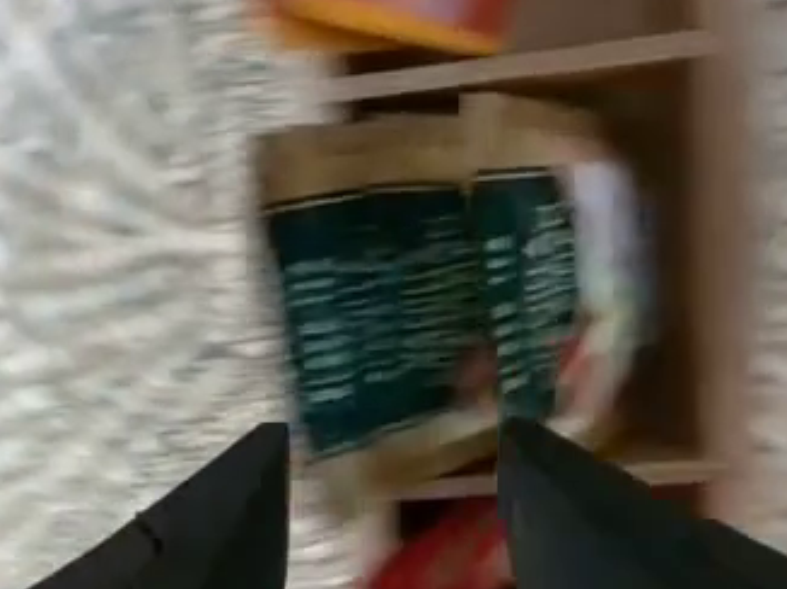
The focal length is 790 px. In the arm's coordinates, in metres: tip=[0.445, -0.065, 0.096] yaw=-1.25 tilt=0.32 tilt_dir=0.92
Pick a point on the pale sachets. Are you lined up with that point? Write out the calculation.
Pale sachets: pixel (394, 305)
Spot straight below the gripper: (417, 417)
Gap right in the picture ≈ -0.004 m
Gap up in the picture ≈ 0.020 m
Picture right, in the arm's axes = (cos(yaw), sin(yaw)) = (cos(-1.25), sin(-1.25)) = (0.315, -0.949)
Picture up, in the arm's axes = (-sin(yaw), cos(yaw)) = (0.949, 0.315)
Move = gap right × picture right + gap up × picture up = -0.004 × (0.315, -0.949) + 0.020 × (0.949, 0.315) = (0.018, 0.010) m
Goal = tip + move = (0.445, -0.065) + (0.018, 0.010) = (0.463, -0.055) m
Length of the move = √(0.018² + 0.010²) = 0.021 m
Lined up (within 0.02 m)? 0.021 ≥ 0.02, so no
